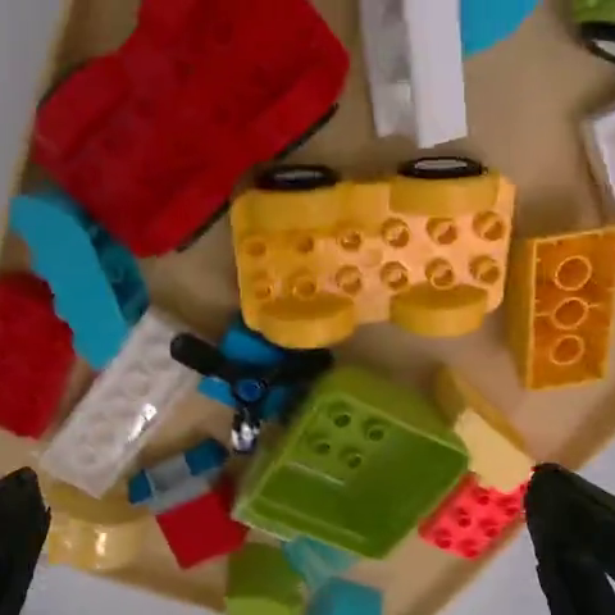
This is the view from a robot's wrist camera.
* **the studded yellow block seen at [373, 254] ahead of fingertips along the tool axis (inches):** 3.7
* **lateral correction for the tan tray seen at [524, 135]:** right
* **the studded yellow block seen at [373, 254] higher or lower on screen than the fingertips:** higher
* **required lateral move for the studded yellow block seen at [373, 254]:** right
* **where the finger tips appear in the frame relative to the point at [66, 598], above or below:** above
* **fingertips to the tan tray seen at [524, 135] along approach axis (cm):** 12.0
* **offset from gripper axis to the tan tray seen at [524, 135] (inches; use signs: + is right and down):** 3.4, -2.0
